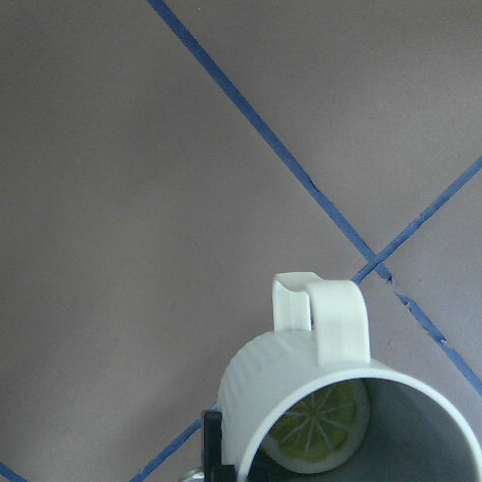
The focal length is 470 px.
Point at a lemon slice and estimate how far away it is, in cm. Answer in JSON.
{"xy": [322, 431], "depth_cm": 21.1}
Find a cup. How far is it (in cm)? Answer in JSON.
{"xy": [327, 402], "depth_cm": 20.7}
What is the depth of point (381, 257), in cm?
45.7
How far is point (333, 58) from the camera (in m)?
0.409
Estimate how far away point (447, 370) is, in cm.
49.7
